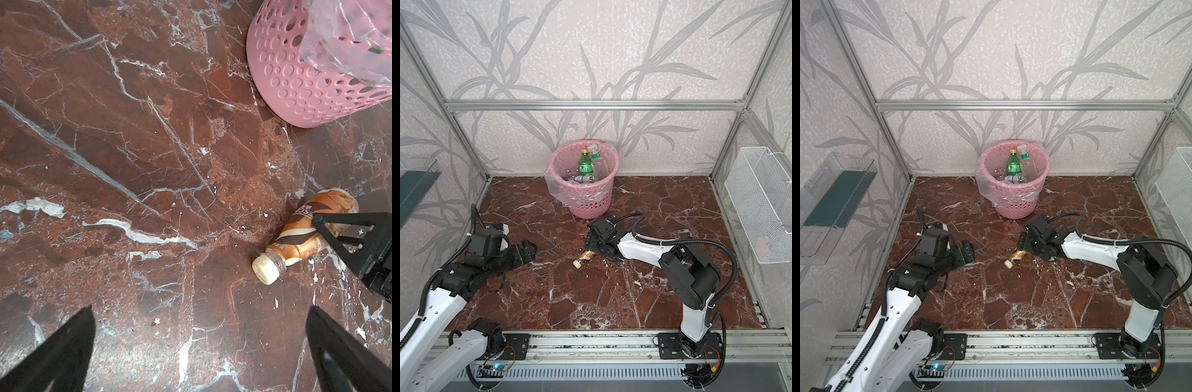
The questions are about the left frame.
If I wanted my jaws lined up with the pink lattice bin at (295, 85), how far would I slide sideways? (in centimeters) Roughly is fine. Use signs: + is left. -13
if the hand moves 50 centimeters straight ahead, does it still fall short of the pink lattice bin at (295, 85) no
